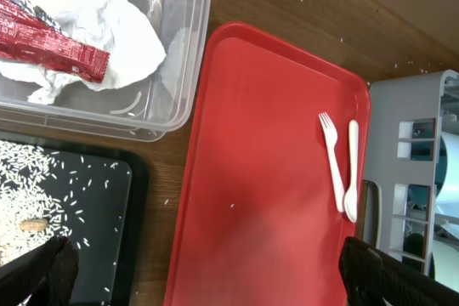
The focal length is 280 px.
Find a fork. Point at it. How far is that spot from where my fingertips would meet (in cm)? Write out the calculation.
Where the fingertips would meet: at (206, 251), depth ~ 9.5 cm
Fork: at (330, 131), depth ~ 40.7 cm
Ahead = object depth - fingertip depth = 40.7 - 9.5 = 31.2 cm
Right of the fingertips ~ 18.1 cm
Down from the fingertips ~ -6.7 cm
Total distance = sqrt(ahead**2 + right**2 + down**2) = sqrt(31.2**2 + 18.1**2 + (-6.7)**2) = 36.7 cm
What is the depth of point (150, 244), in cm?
30.4
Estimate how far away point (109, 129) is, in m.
0.28
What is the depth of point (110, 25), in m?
0.26
